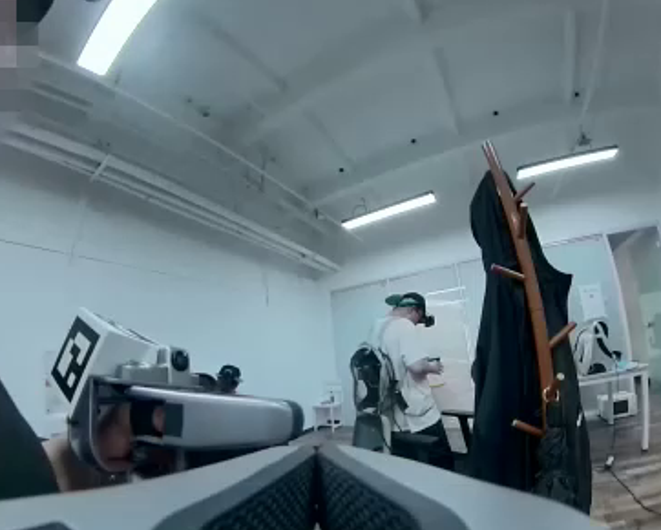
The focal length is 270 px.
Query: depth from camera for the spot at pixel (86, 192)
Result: 2.17m
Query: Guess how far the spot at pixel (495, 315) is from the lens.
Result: 0.68m
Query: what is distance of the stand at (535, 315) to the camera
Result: 0.58m
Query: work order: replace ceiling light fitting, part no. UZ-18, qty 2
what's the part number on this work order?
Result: UZ-18
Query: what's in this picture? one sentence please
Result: a wide-angle view of a white room with a person in a cap and white shirt standing near a wooden coat rack, and some grey and white gripper hardware up close.
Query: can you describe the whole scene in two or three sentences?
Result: the camera looks up across a bright room with white walls, exposed pipes and long ceiling lights. someone in a white t-shirt with a backpack stands looking down toward their hands, and dark clothing hangs on a wooden rack to the right. grey and white device parts fill the foreground, including one with a black and white square marker.
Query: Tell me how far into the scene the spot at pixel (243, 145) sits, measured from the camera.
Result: 3.28m
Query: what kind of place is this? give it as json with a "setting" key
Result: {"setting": "indoor office or workshop room"}
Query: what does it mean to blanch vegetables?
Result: boil briefly, then cool in ice water
